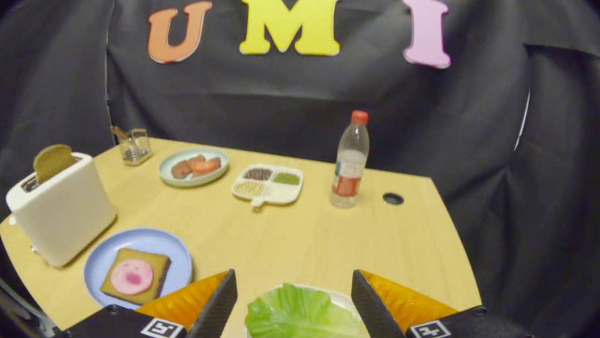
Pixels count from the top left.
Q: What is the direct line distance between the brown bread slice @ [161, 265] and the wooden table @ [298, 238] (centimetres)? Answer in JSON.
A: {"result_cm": 24.8}
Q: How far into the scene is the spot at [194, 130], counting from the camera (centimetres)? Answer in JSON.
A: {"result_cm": 87.4}
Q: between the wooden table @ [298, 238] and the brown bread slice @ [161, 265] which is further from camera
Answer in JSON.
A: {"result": "wooden table"}
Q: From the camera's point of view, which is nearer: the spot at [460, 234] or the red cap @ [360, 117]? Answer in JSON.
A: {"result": "red cap @ [360, 117]"}
